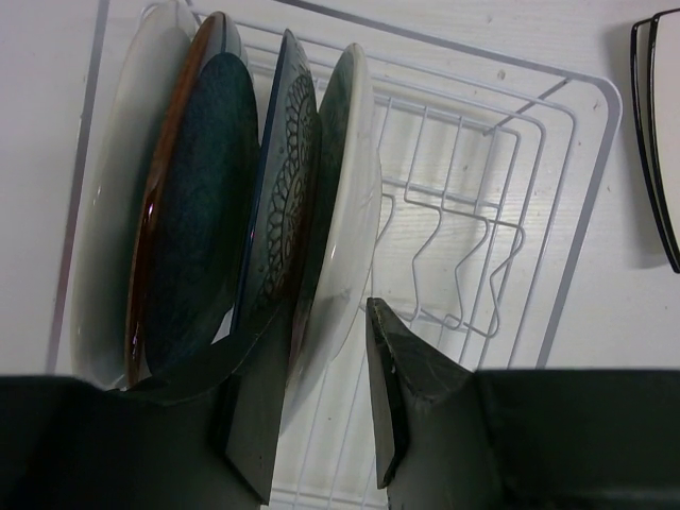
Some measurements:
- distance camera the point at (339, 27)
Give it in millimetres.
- 339 millimetres
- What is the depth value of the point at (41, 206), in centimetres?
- 34.9 centimetres
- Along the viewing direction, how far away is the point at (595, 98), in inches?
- 14.0 inches
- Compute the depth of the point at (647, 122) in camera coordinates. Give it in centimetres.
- 33.6 centimetres
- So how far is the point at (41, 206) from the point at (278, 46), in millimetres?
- 242 millimetres
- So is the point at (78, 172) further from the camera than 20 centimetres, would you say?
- yes
